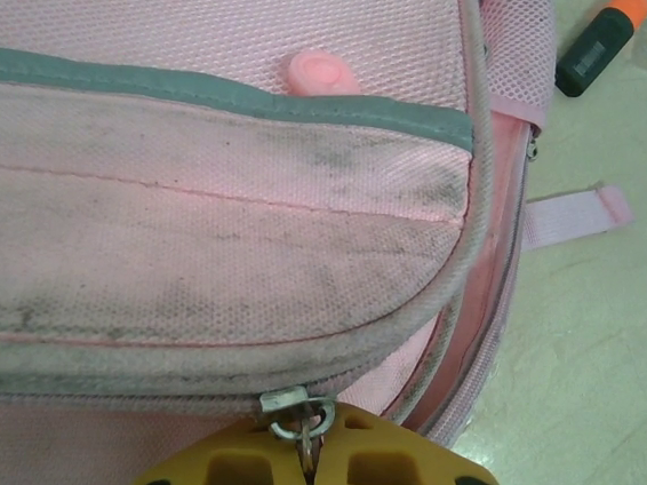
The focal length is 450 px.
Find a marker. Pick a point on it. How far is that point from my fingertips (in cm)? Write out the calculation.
Where the fingertips would meet: at (308, 425), depth: about 9.4 cm
Marker: at (601, 41), depth: about 28.7 cm
Forward = object depth - fingertip depth = 28.7 - 9.4 = 19.3 cm
Right of the fingertips: about 19.3 cm
Down from the fingertips: about -17.8 cm
Straight-line distance = sqrt(forward^2 + right^2 + down^2) = sqrt(19.3^2 + 19.3^2 + (-17.8)^2) = 32.6 cm
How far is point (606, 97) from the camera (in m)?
0.30
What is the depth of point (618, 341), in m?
0.25
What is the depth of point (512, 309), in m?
0.23
